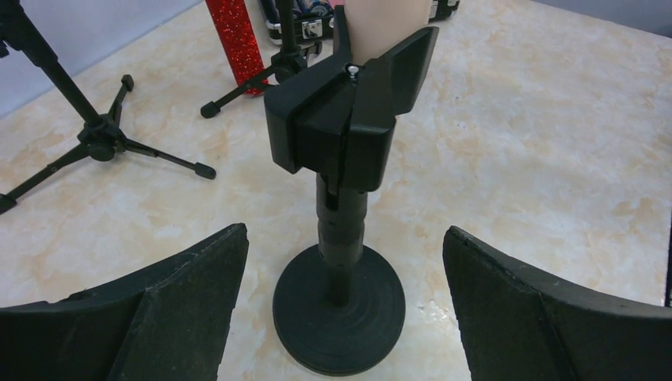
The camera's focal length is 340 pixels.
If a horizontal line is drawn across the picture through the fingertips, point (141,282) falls below it.
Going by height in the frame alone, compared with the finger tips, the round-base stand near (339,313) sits lower.
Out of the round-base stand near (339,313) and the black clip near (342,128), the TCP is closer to the black clip.
